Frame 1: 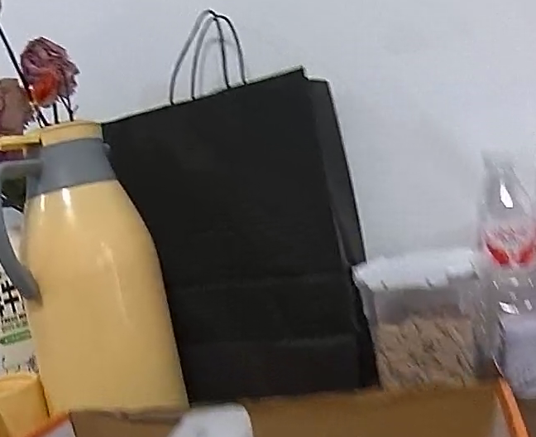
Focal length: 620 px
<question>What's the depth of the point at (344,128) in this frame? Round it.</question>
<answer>71 cm</answer>
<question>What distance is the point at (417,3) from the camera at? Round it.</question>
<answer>67 cm</answer>
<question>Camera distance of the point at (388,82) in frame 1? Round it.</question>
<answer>69 cm</answer>
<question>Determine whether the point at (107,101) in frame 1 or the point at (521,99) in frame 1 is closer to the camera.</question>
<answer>the point at (521,99) in frame 1</answer>
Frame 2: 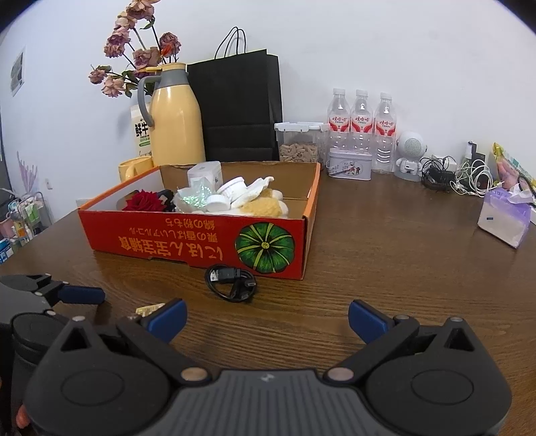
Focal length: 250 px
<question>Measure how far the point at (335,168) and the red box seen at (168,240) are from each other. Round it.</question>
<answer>45 cm</answer>
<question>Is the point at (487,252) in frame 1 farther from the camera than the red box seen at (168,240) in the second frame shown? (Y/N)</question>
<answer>Y</answer>
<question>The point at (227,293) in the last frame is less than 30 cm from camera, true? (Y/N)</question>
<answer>Y</answer>
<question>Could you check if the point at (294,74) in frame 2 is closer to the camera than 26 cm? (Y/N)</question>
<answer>N</answer>
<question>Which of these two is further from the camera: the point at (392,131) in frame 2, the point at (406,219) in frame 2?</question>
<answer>the point at (392,131) in frame 2</answer>
